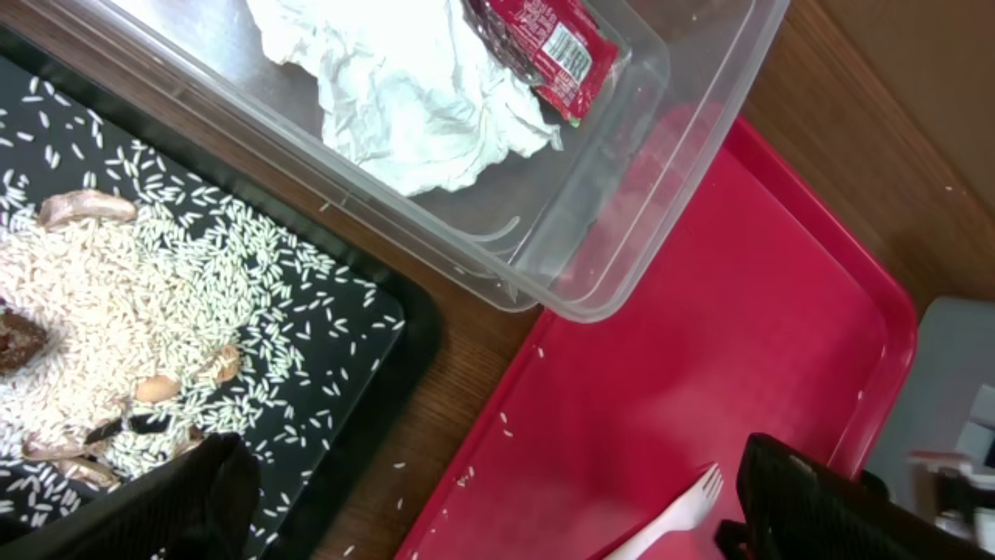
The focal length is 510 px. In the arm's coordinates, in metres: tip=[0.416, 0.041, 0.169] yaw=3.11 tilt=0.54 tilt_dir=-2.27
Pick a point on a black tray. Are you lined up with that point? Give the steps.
Black tray: pixel (389, 360)
Spot straight below the gripper: (376, 331)
Gap right in the picture: about 0.006 m
Gap up in the picture: about -0.015 m
Picture right, in the arm's axes = (cos(yaw), sin(yaw)) = (cos(3.11), sin(3.11)) = (-1.000, 0.032)
Picture up, in the arm's axes = (-sin(yaw), cos(yaw)) = (-0.032, -1.000)
Move = gap right * picture right + gap up * picture up = 0.006 * (-1.000, 0.032) + (-0.015) * (-0.032, -1.000) = (-0.006, 0.015) m
Goal = tip + move = (0.416, 0.041) + (-0.006, 0.015) = (0.410, 0.056) m
Distance to move = sqrt((-0.006)^2 + 0.015^2) = 0.016 m
Lined up (within 0.02 m)? 0.016 < 0.02, so yes
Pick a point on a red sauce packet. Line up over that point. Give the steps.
Red sauce packet: pixel (568, 49)
Spot straight below the gripper: (376, 331)
Gap right in the picture: about 0.097 m
Gap up in the picture: about 0.151 m
Picture right, in the arm's axes = (cos(yaw), sin(yaw)) = (cos(3.11), sin(3.11)) = (-1.000, 0.032)
Picture up, in the arm's axes = (-sin(yaw), cos(yaw)) = (-0.032, -1.000)
Move = gap right * picture right + gap up * picture up = 0.097 * (-1.000, 0.032) + 0.151 * (-0.032, -1.000) = (-0.102, -0.148) m
Goal = tip + move = (0.416, 0.041) + (-0.102, -0.148) = (0.314, -0.107) m
Distance to move = sqrt((-0.102)^2 + (-0.148)^2) = 0.180 m
Lined up already (within 0.02 m)? 0.180 >= 0.02, so no
